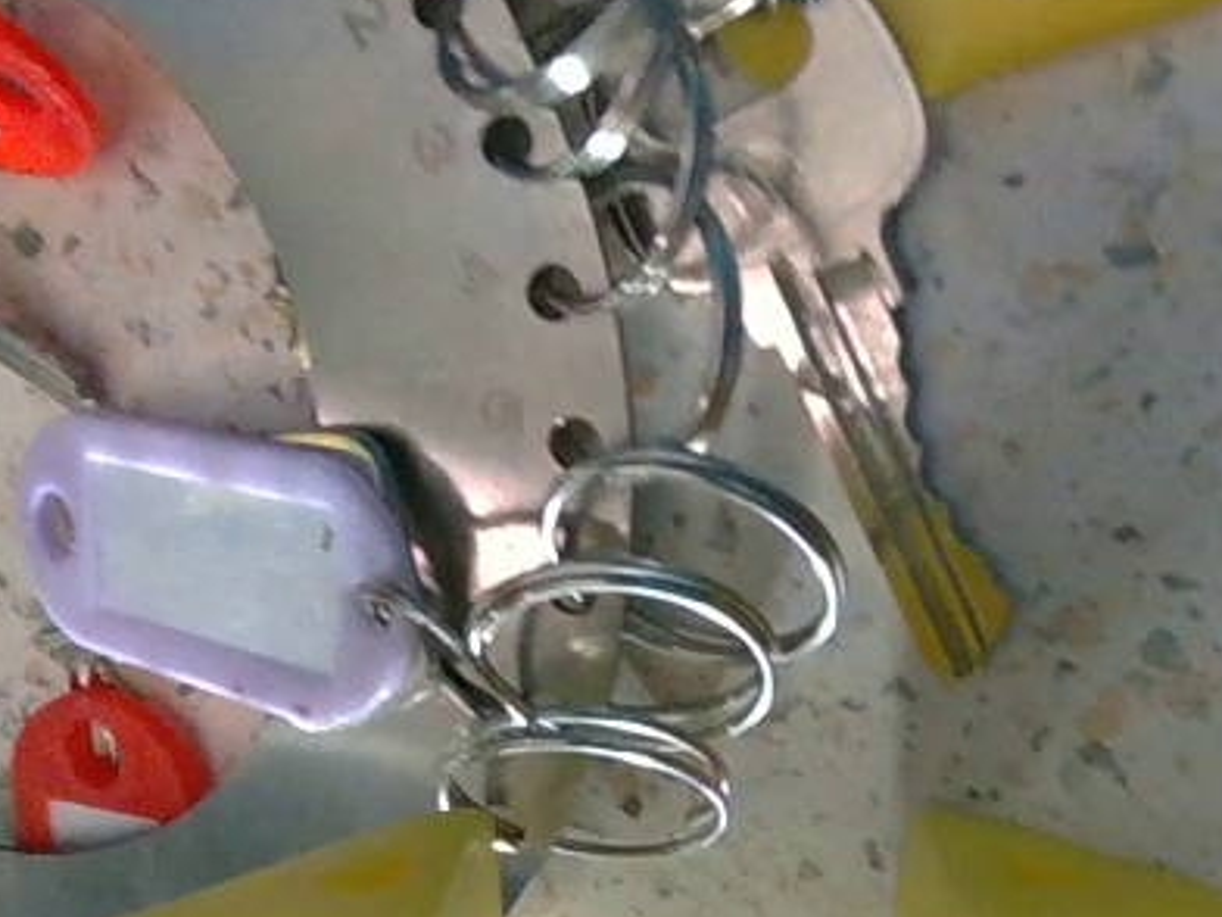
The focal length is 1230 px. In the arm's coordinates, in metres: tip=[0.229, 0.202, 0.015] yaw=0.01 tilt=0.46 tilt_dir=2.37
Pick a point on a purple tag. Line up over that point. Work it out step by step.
Purple tag: pixel (207, 559)
Going straight down, the gripper lands at: (722, 829)
Error right in the image ≈ -0.042 m
Error up in the image ≈ 0.021 m
Image right, in the arm's axes = (cos(yaw), sin(yaw)) = (cos(0.01), sin(0.01)) = (1.000, 0.010)
Image up, in the arm's axes = (-sin(yaw), cos(yaw)) = (-0.010, 1.000)
Move = error right * image right + error up * image up = -0.042 * (1.000, 0.010) + 0.021 * (-0.010, 1.000) = (-0.042, 0.021) m
Goal = tip + move = (0.229, 0.202) + (-0.042, 0.021) = (0.187, 0.223) m
Length of the move = sqrt((-0.042)^2 + 0.021^2) = 0.047 m
Lined up before moving (within 0.02 m)? 0.047 >= 0.02, so no
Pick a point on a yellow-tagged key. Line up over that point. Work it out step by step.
Yellow-tagged key: pixel (877, 403)
Going straight down, the gripper lands at: (722, 829)
Error right in the image ≈ 0.012 m
Error up in the image ≈ 0.036 m
Image right, in the arm's axes = (cos(yaw), sin(yaw)) = (cos(0.01), sin(0.01)) = (1.000, 0.010)
Image up, in the arm's axes = (-sin(yaw), cos(yaw)) = (-0.010, 1.000)
Move = error right * image right + error up * image up = 0.012 * (1.000, 0.010) + 0.036 * (-0.010, 1.000) = (0.012, 0.036) m
Goal = tip + move = (0.229, 0.202) + (0.012, 0.036) = (0.241, 0.238) m
Length of the move = sqrt(0.012^2 + 0.036^2) = 0.038 m
Lined up before moving (within 0.02 m)? 0.038 >= 0.02, so no
